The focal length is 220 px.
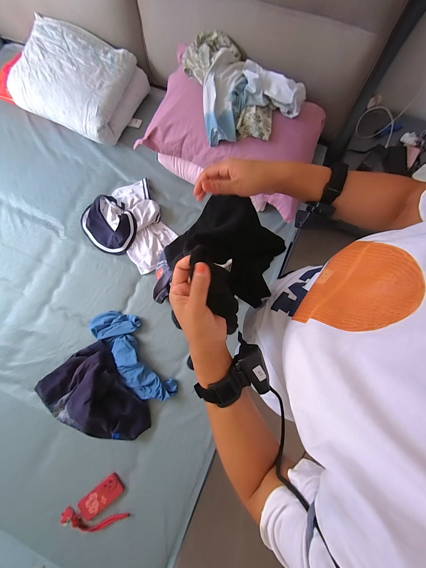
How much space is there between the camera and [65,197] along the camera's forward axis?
1.077 m

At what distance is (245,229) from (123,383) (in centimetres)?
78.8

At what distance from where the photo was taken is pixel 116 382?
2.785ft

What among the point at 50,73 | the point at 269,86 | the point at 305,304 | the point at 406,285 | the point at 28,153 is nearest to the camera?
the point at 406,285

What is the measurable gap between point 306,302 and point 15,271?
48.80 inches

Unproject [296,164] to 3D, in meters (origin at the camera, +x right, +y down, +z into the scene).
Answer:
(0.131, -0.187, 0.340)

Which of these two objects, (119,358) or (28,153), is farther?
(28,153)

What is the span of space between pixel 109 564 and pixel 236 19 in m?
2.038

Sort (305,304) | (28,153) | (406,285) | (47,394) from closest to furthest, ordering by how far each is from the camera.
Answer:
(406,285) < (305,304) < (47,394) < (28,153)

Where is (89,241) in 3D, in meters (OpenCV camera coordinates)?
(-0.579, -0.201, 1.021)

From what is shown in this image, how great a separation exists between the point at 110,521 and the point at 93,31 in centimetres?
210.4

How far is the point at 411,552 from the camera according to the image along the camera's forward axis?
11.5 cm

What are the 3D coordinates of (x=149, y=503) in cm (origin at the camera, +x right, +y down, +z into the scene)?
(-24.1, 83.0, 82.4)

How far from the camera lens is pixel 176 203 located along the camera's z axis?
41.87 inches

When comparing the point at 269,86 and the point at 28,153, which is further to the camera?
the point at 28,153

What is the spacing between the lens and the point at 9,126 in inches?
43.65

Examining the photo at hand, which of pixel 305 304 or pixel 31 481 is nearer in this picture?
pixel 305 304

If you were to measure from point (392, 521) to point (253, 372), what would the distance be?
17.8 centimetres

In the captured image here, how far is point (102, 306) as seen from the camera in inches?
38.22

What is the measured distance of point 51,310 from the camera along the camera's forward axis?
3.176ft

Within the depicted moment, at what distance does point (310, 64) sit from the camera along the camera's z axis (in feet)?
2.849

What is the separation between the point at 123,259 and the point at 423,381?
1.038 m

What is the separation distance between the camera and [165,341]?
0.952 meters
